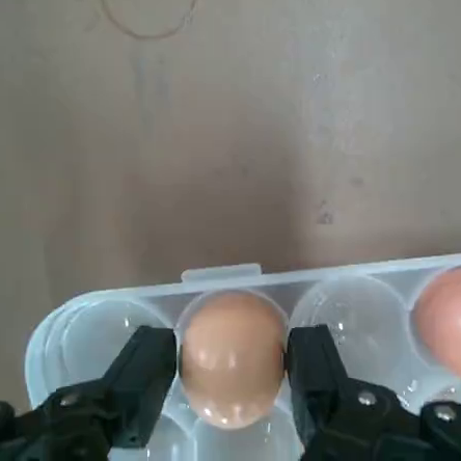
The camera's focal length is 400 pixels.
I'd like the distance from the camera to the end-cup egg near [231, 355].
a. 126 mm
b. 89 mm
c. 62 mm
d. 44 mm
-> a. 126 mm
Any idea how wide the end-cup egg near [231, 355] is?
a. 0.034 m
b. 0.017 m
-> a. 0.034 m
